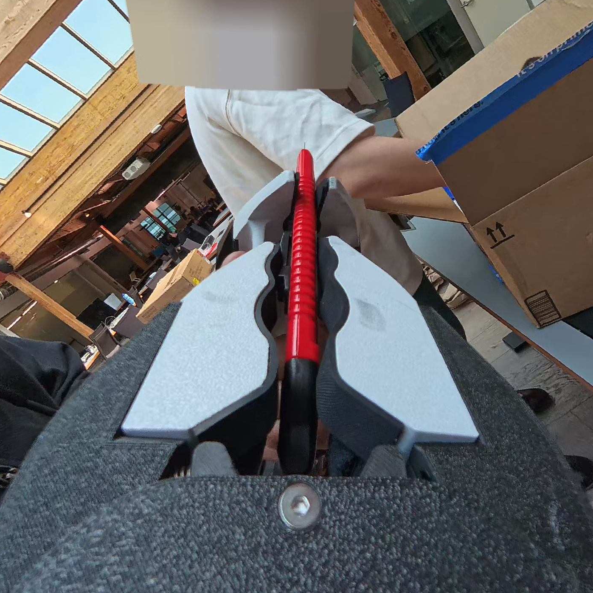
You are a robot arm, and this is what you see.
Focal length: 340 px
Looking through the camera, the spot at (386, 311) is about 0.09 metres away.
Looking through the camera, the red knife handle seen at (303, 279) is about 0.11 metres away.
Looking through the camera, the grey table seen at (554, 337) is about 0.61 metres away.
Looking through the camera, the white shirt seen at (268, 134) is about 0.55 metres away.
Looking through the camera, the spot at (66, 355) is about 0.39 metres away.
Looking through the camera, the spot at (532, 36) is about 0.71 metres away.
